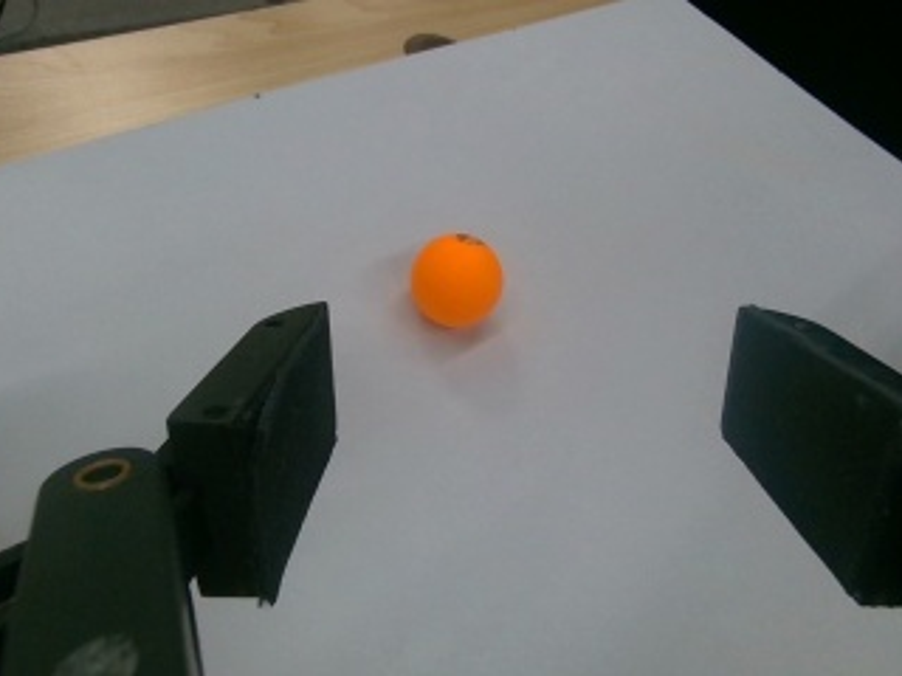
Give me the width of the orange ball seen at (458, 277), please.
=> Roughly 3.8 centimetres
